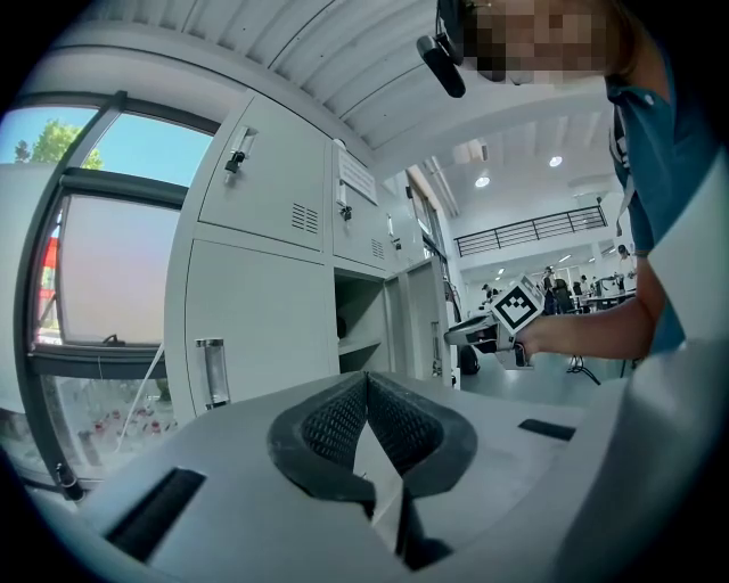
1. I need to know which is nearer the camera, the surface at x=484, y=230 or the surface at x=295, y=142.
surface at x=295, y=142
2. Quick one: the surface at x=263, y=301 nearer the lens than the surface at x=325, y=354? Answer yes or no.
yes
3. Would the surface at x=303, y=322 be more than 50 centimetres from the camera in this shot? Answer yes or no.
no
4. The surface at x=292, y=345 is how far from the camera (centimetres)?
30.8
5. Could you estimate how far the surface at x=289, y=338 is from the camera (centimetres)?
30.6
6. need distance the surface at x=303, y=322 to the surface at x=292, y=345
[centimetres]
5.1
